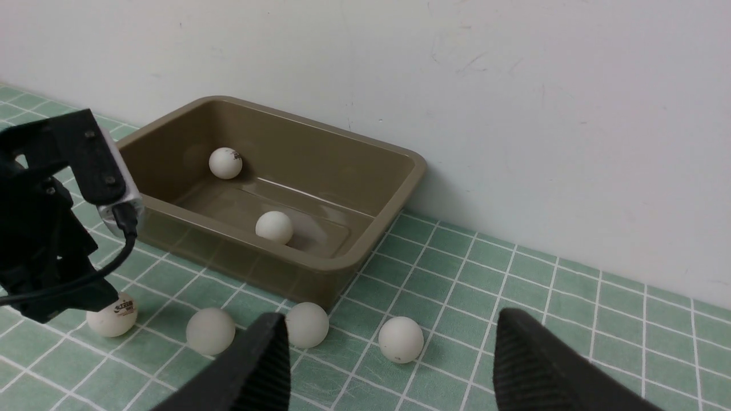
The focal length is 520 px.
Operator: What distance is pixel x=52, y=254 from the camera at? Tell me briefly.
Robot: 13.6 inches.
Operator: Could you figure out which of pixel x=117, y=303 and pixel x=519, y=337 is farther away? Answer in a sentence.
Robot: That's pixel x=117, y=303.
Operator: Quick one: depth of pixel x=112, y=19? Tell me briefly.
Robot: Roughly 26.7 inches.
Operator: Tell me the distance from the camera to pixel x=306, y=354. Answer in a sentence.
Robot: Pixel x=306, y=354 sits about 18.2 inches away.
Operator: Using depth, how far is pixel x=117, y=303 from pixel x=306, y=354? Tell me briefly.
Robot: About 6.6 inches, straight-line.
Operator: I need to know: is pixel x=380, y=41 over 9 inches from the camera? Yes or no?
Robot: Yes.
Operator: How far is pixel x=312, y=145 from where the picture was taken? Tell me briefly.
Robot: 24.7 inches.
